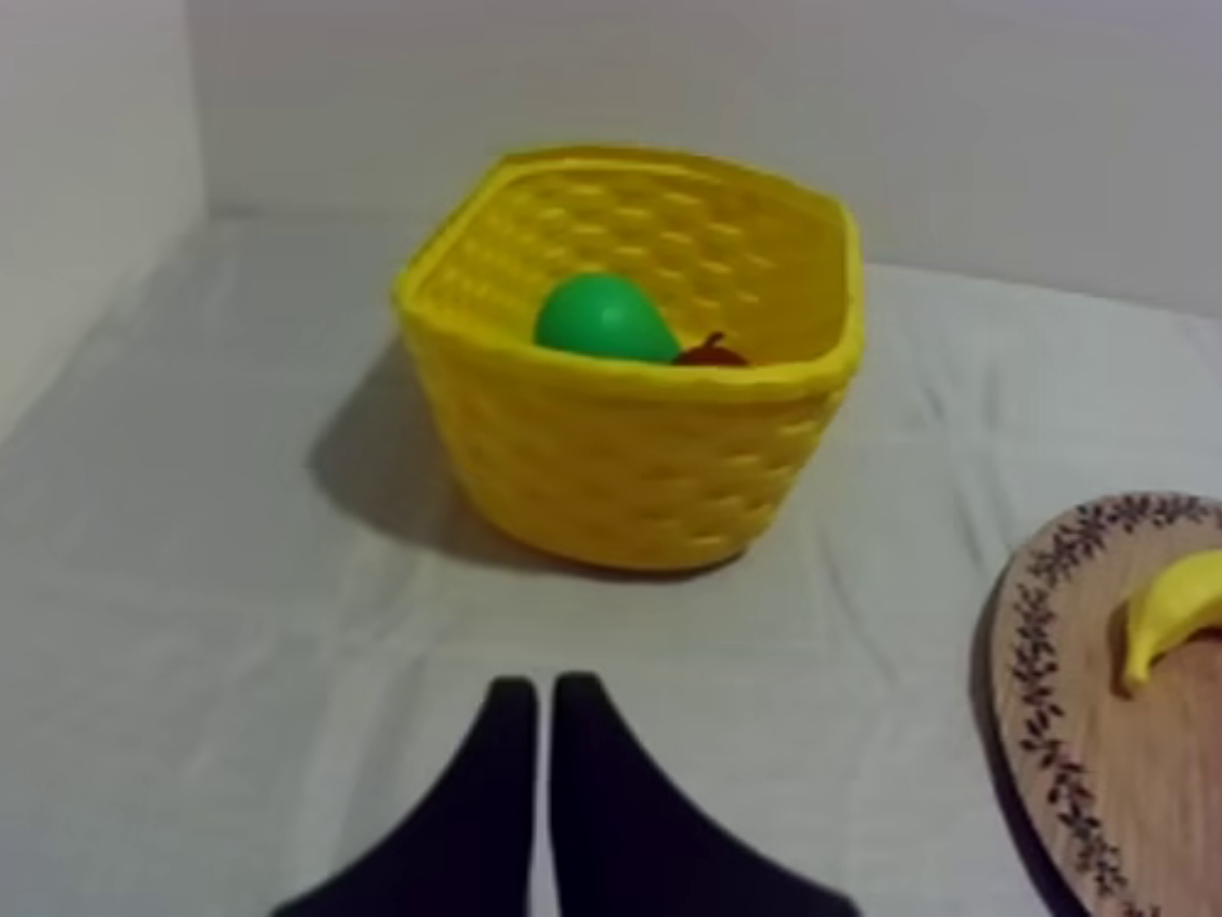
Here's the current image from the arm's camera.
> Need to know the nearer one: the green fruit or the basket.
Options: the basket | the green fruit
the basket
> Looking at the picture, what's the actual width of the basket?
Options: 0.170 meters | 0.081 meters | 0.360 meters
0.170 meters
